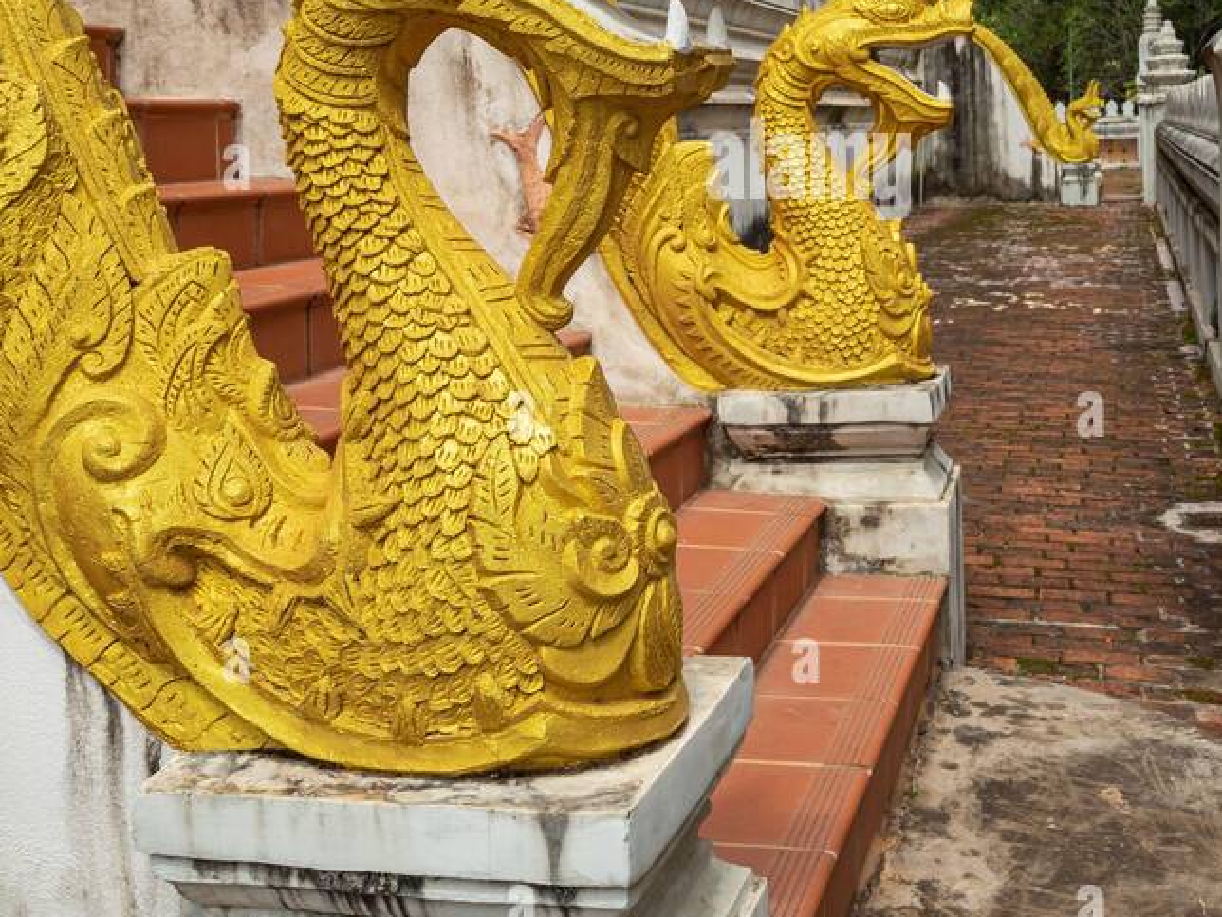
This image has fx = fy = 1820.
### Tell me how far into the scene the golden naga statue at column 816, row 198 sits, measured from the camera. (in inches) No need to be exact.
It's 153 inches away.

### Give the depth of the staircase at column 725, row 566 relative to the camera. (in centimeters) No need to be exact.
I'd say 321 centimeters.

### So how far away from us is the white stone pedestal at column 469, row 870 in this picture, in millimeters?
Looks like 1792 millimeters.

